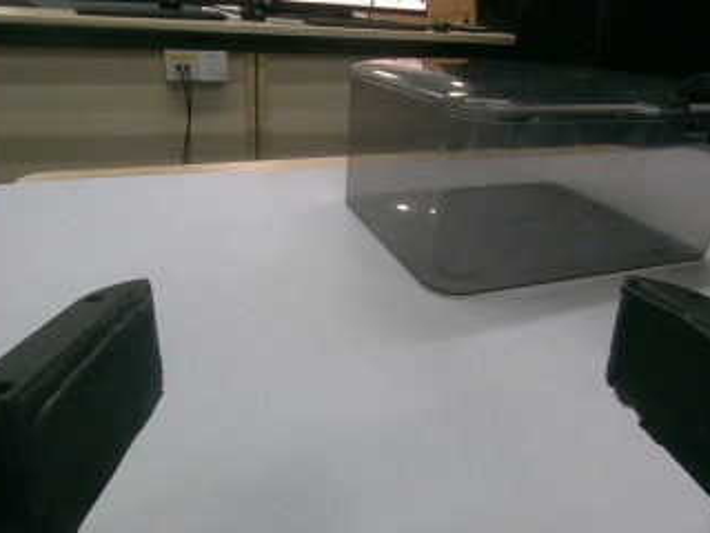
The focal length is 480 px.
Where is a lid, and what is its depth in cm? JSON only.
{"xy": [506, 92], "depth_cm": 25.0}
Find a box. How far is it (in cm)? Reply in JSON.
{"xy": [529, 178], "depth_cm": 24.7}
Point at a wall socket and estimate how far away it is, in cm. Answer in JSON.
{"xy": [205, 61], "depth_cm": 133.5}
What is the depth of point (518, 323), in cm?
25.4
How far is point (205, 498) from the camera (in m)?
0.16
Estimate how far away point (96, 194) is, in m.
0.37
